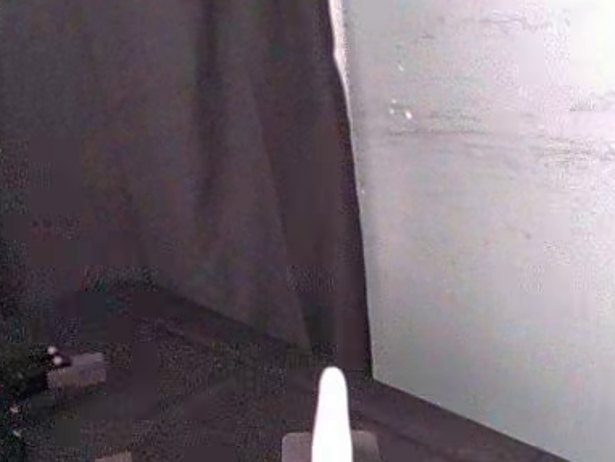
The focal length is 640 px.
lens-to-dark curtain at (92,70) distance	0.76 meters
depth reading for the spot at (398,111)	0.84 meters
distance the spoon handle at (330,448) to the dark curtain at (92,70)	0.72 meters
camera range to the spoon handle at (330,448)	0.14 meters
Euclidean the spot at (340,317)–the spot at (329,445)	0.81 meters
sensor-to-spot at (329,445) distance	0.14 meters
